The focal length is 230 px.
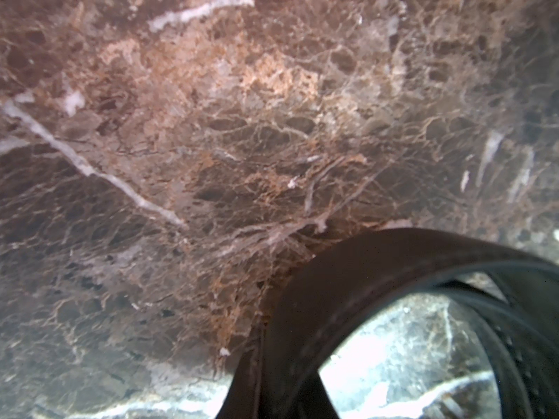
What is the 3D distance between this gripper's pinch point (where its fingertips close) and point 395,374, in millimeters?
51

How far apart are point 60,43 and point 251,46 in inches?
2.54

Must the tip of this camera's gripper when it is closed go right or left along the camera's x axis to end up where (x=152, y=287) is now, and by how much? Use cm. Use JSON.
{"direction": "left", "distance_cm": 4.5}

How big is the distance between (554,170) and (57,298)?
191mm

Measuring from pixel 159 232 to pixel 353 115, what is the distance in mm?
81

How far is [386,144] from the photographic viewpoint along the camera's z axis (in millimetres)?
87

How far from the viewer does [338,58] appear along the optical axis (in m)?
0.083

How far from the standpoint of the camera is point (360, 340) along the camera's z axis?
9.4 cm

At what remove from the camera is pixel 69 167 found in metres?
0.081

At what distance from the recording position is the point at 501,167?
0.293ft

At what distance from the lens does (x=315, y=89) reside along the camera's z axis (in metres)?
0.085

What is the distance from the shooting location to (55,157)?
0.265 ft

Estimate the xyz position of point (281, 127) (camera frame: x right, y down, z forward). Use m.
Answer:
(0.001, -0.028, 0.085)

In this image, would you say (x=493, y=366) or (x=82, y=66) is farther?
(x=493, y=366)

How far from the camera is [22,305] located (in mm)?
85

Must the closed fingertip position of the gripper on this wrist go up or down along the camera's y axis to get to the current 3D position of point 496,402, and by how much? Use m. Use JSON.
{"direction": "down", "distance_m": 0.028}

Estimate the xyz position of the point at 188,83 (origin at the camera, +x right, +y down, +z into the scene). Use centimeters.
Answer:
(-3.2, -4.2, 8.2)

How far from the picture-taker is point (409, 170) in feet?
0.290

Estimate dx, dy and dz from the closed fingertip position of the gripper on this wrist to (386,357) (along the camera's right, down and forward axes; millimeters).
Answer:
(45, 8, 0)

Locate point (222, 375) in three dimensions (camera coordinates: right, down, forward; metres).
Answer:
(-0.022, 0.059, 0.090)

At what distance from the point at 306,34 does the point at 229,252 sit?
7.8 centimetres

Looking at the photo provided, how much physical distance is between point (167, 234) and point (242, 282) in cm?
3.2

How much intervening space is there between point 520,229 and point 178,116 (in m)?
0.134

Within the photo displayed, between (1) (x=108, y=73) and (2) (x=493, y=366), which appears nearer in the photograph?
(1) (x=108, y=73)
